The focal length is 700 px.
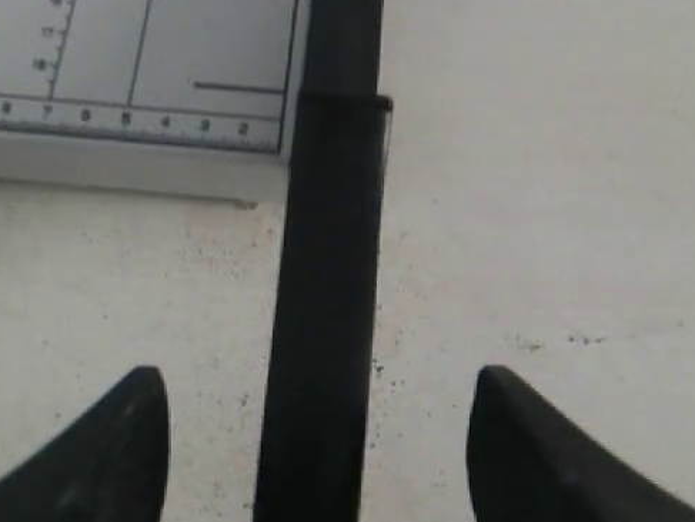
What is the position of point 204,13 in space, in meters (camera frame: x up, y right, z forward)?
(0.068, -0.039, 0.189)

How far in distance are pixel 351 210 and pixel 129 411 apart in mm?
42

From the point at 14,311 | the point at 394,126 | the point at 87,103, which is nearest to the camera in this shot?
the point at 87,103

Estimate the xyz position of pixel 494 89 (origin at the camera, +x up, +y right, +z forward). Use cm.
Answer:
(5.6, 4.8, 23.0)

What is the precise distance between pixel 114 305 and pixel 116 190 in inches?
1.42

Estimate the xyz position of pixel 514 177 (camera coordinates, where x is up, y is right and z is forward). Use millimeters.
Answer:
(26, 52, 221)

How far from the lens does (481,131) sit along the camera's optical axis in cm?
22.5

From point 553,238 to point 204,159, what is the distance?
0.11 metres

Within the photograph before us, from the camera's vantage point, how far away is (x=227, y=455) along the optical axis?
19.3cm

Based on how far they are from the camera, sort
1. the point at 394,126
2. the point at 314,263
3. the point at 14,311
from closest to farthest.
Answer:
1. the point at 314,263
2. the point at 14,311
3. the point at 394,126

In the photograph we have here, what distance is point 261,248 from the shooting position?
0.21 m

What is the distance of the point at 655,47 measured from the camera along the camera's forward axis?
9.33 inches

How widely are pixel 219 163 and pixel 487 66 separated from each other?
103 mm

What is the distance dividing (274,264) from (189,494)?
6.7cm

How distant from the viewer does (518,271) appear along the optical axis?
21.2 centimetres

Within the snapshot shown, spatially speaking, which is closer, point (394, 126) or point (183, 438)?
point (183, 438)

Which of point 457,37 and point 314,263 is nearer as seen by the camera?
point 314,263

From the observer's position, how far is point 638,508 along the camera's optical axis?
79 millimetres

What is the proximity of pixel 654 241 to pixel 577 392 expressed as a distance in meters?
0.05

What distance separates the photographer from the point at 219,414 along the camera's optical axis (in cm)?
19.6

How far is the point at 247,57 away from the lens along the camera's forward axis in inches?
7.32

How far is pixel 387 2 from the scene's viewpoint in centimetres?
23.7
